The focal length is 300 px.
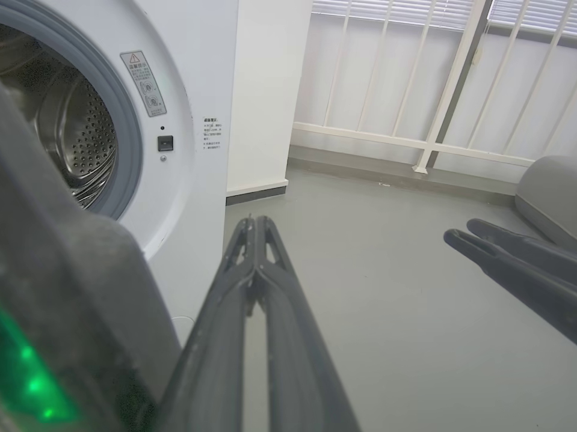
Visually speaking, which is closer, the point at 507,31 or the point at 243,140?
the point at 243,140

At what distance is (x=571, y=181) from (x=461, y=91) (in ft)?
2.277

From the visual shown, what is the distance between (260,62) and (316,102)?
0.812m

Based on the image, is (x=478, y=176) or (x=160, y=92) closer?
(x=160, y=92)

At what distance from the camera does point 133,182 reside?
1.327 ft

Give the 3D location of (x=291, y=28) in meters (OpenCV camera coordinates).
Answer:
(0.011, -0.702, 1.079)

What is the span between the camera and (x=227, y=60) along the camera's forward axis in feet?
1.271

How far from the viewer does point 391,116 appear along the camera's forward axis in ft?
5.881

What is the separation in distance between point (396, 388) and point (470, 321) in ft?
1.234

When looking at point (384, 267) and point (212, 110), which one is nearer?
point (212, 110)

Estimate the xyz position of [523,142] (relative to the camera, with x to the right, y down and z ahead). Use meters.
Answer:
(1.297, -0.407, 1.696)

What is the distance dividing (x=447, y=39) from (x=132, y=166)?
1740 millimetres

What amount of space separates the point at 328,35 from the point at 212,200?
1534mm

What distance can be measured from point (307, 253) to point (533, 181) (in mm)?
1241

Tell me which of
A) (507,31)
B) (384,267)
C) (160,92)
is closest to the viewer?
(160,92)

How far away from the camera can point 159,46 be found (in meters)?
0.343

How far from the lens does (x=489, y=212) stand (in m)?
1.599

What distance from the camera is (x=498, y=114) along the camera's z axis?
1.657 meters

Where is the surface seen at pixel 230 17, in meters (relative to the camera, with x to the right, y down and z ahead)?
(-0.075, -0.256, 0.364)

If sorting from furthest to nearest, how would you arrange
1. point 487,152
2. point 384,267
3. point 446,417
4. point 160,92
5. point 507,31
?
point 487,152 > point 507,31 > point 384,267 > point 446,417 > point 160,92

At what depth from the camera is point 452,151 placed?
5.855 feet

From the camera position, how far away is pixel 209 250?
53.5 cm

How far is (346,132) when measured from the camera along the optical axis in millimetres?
1857
